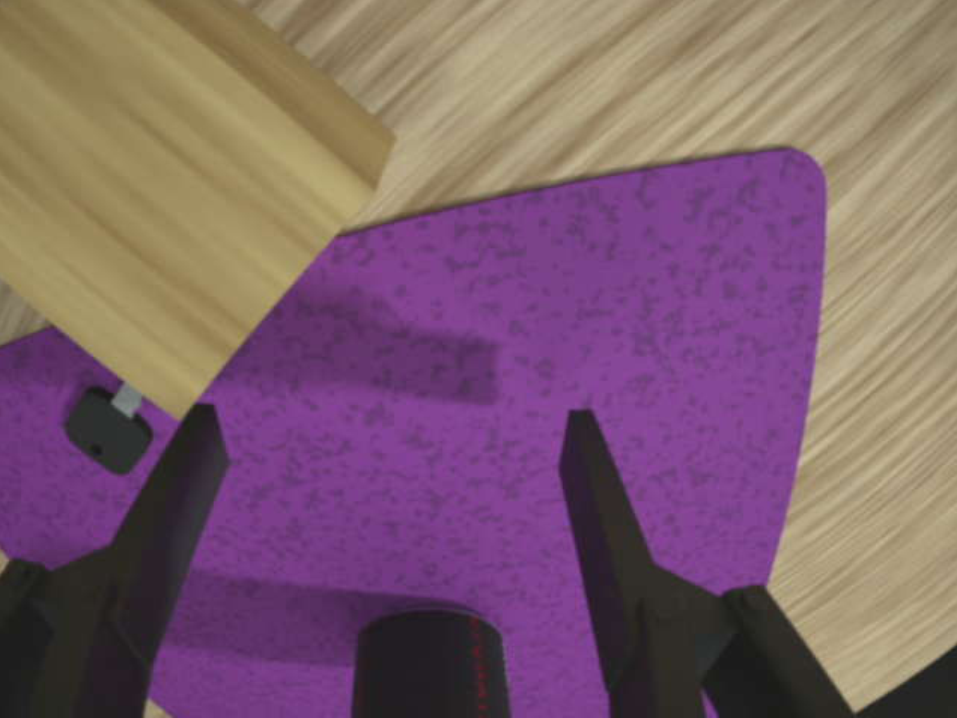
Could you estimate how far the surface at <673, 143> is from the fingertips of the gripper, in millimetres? ~88 mm.
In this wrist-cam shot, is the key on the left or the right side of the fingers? Left.
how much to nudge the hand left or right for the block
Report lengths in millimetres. Left 26 mm.
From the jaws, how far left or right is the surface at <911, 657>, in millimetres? Right 342 mm.
